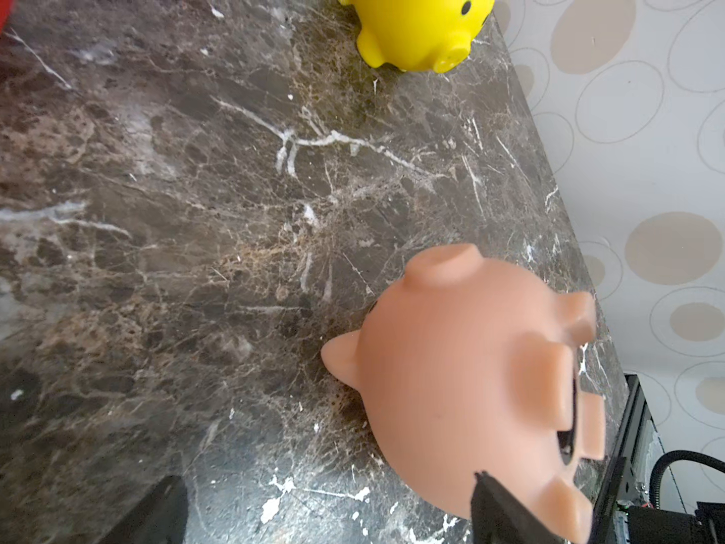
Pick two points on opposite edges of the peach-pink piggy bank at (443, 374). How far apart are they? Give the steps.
Real size ≈ 14.0 cm
Endpoints: (323, 347), (604, 412)
Size in the image = √((604 - 323)² + (412 - 347)²) = 288 px
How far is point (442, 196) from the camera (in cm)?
31.2
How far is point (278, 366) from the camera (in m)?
0.172
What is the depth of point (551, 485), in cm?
12.5
